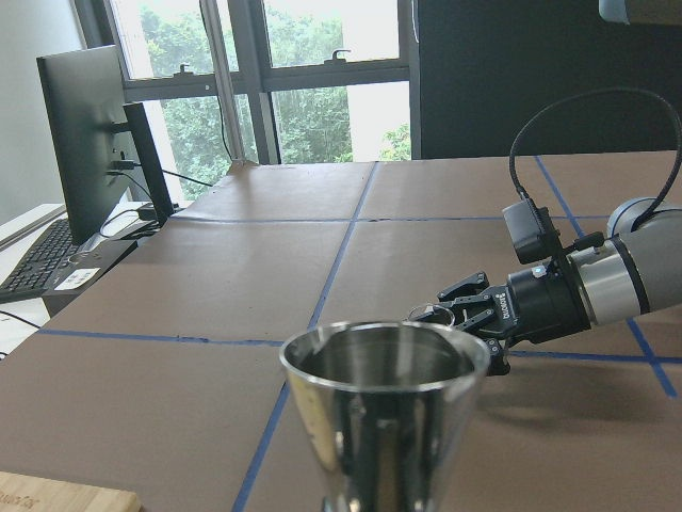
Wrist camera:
Estimate the camera's range to the spot at pixel [352, 211].
1015 mm
From where this photo was taken, how far away is the spot at pixel [166, 422]?
524 mm
What depth does the camera see the spot at pixel [502, 405] at?
502 mm
In this picture, how far from the camera is the spot at pixel [263, 346]?
631 mm
How much more distant than the spot at pixel [607, 441] is the spot at pixel [373, 191]?
664 mm
What is the true 3D distance from the spot at pixel [263, 346] to the spot at pixel [166, 422]?
151 mm
Estimate how far from the lens the spot at pixel [259, 222] is.
1008 mm
